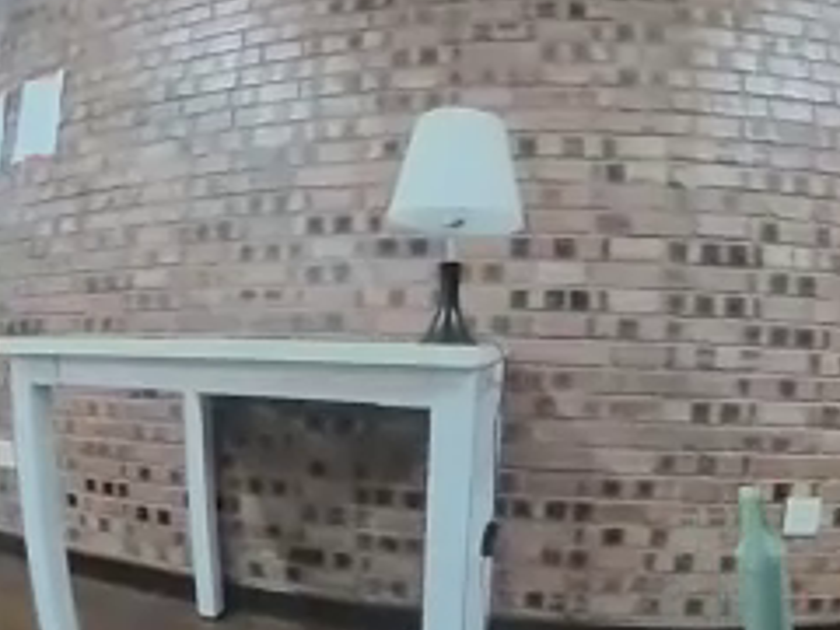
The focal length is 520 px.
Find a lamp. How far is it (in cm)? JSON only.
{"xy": [456, 180], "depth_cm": 73.4}
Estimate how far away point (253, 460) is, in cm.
133.8
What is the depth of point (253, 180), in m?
1.28
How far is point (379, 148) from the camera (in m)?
1.23
